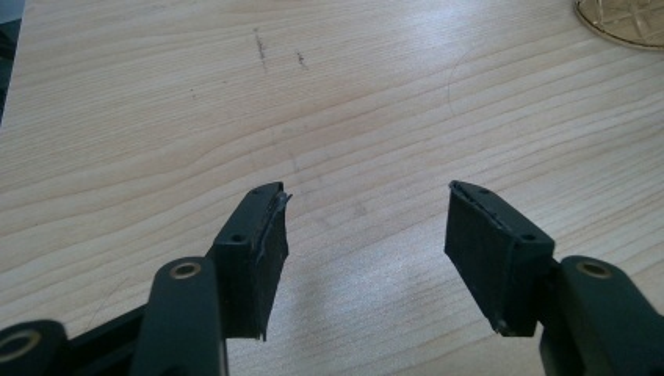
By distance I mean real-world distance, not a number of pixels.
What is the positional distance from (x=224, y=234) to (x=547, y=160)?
0.143m

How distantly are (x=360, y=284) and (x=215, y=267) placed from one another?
0.244 feet

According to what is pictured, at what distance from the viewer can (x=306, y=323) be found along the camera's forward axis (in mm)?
124

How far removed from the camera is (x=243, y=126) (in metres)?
0.172

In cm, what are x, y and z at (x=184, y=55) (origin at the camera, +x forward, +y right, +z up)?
(20.1, -8.8, 7.9)

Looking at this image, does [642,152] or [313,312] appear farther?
[642,152]

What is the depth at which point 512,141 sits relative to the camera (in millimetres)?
157

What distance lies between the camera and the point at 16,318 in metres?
0.133

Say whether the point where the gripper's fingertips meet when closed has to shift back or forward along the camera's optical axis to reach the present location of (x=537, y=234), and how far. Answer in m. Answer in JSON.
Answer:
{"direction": "back", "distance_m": 0.042}

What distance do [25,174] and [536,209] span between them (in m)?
0.238

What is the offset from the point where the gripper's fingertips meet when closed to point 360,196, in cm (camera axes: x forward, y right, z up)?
(3.5, 0.3, 0.4)

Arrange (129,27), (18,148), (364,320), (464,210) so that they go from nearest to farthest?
(464,210), (364,320), (18,148), (129,27)

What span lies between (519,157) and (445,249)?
0.062 m

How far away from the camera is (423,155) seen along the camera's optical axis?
6.15 inches

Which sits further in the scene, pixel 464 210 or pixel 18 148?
pixel 18 148

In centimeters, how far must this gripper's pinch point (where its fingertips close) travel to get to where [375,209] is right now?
3.2

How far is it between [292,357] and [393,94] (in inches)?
5.12

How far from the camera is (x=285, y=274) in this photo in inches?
5.26

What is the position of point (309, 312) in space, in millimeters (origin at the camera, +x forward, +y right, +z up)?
(126, -9, -46)

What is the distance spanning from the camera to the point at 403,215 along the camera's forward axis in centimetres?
14.2

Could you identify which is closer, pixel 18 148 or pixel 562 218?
pixel 562 218

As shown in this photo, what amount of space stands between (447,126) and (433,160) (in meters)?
0.022

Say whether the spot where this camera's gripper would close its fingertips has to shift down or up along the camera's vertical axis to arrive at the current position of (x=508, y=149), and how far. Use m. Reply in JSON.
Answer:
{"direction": "up", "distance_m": 0.025}

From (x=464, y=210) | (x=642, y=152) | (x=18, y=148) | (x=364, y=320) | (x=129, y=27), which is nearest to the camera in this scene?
(x=464, y=210)

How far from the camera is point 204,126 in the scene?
0.174 metres

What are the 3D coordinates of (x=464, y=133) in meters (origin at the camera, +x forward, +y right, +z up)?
(0.160, 0.062, 0.026)

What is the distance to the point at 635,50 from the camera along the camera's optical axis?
0.587 ft
